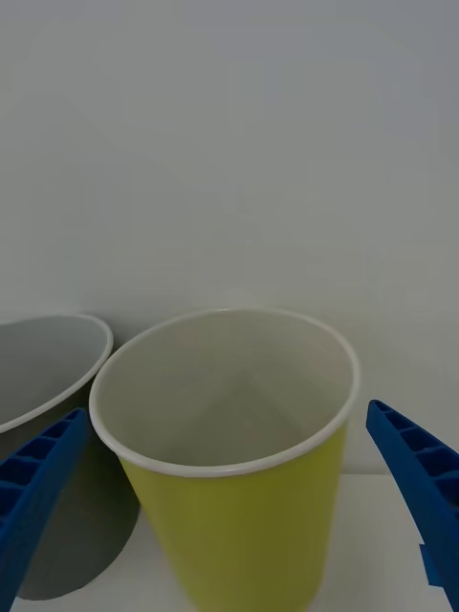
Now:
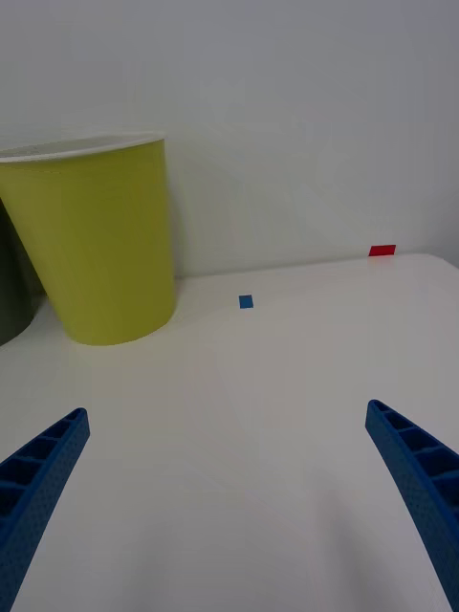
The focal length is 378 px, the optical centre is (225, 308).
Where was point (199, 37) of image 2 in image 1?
[411, 198]
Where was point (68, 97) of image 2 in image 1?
[209, 263]
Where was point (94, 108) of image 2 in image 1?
[241, 278]
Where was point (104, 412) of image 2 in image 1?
out of view
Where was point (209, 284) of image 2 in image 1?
[368, 496]
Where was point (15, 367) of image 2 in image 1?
out of view
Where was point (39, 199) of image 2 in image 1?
[171, 502]
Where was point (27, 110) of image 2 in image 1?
[156, 275]
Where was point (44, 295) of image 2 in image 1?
hidden
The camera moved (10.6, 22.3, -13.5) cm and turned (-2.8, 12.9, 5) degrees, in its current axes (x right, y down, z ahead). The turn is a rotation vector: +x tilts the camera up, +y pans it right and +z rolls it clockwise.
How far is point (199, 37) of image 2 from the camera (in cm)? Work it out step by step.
Match in image 1: (411, 198)
Lens distortion: too large to triangulate
Depth ≈ 46.6 cm
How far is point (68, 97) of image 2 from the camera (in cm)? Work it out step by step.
Match in image 1: (209, 263)
Lens distortion: too large to triangulate
Depth ≈ 49.1 cm
